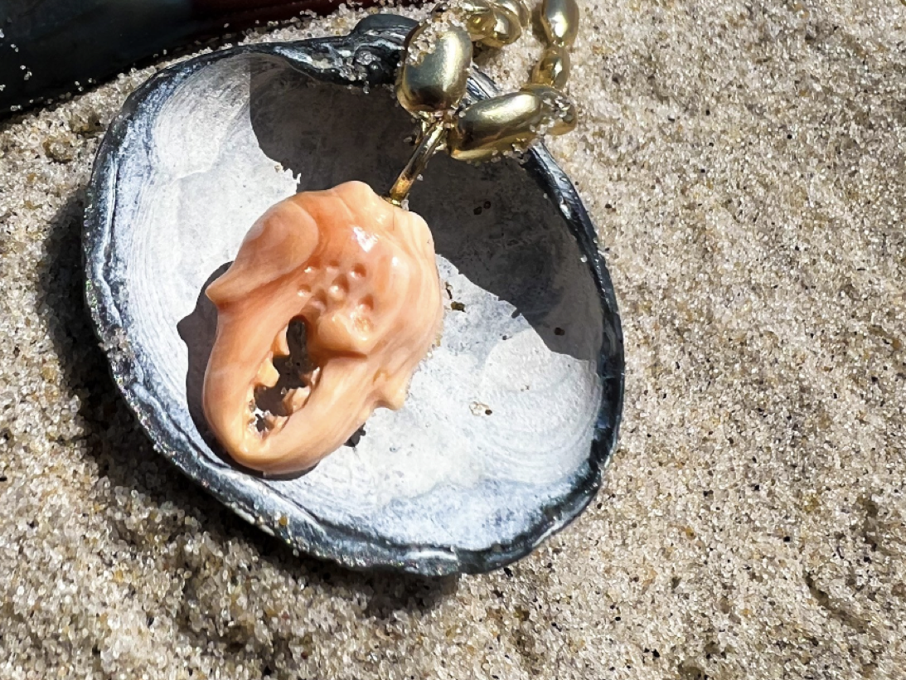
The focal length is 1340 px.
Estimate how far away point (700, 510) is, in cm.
15.1
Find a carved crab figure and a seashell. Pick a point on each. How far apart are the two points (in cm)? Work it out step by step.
Carved crab figure: pixel (331, 322), depth ≈ 13.1 cm
Seashell: pixel (488, 352), depth ≈ 14.6 cm
Difference across the image ≈ 1.8 cm
Depth difference = 14.6 - 13.1 = 1.5 cm
Distance = √(difference across the image² + depth difference²) = √(1.8² + 1.5²) = 2.3 cm
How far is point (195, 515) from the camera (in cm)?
13.1
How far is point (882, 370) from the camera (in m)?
0.16
